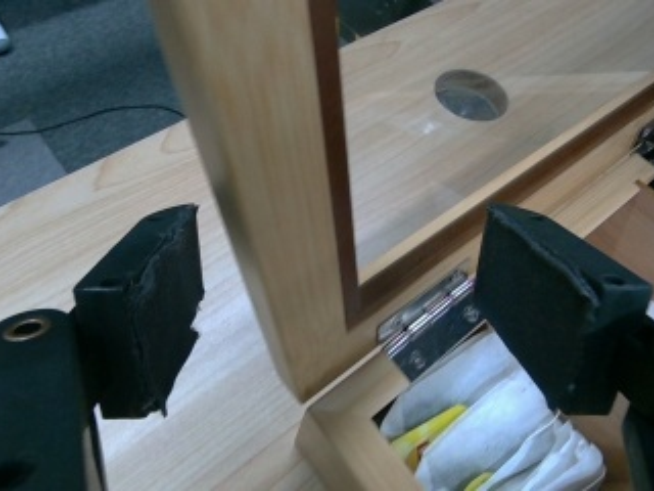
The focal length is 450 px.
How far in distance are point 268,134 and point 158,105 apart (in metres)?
1.221

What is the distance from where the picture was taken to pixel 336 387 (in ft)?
0.392

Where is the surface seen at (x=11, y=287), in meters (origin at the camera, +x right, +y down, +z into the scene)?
(-0.147, 0.020, 0.199)

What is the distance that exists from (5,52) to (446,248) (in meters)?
1.507

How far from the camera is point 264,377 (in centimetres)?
19.2

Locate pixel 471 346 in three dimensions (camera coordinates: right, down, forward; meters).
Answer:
(0.048, 0.034, 0.151)

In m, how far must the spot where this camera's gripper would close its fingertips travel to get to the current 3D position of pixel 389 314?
0.023

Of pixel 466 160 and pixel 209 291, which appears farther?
pixel 466 160

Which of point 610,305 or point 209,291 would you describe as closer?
point 610,305

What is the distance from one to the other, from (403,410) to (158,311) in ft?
0.310

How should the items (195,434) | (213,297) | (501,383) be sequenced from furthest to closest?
(213,297) → (195,434) → (501,383)

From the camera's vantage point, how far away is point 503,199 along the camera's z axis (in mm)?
141

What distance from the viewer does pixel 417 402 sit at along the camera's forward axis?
144mm

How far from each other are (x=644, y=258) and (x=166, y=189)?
0.730ft

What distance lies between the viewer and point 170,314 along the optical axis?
0.082 m

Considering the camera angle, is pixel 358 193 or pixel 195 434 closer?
pixel 195 434

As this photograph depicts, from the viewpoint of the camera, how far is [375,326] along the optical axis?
12.1cm

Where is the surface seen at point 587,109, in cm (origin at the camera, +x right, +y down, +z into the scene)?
(17.6, -9.2, 30.5)

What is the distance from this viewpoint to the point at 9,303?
0.640 feet

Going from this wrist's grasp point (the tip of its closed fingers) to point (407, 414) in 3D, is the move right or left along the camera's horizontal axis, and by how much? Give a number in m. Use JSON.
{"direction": "right", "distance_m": 0.020}

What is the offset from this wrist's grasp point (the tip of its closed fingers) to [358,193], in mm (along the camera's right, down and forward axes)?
(12, -31, 137)

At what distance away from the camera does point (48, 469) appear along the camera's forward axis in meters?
0.045

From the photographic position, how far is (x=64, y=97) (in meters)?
1.132

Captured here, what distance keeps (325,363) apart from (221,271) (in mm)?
114

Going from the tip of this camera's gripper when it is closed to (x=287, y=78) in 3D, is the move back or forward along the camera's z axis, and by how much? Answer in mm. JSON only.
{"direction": "back", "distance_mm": 46}

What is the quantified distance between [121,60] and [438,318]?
53.54 inches

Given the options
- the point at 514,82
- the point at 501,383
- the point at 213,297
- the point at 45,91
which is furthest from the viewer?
the point at 45,91
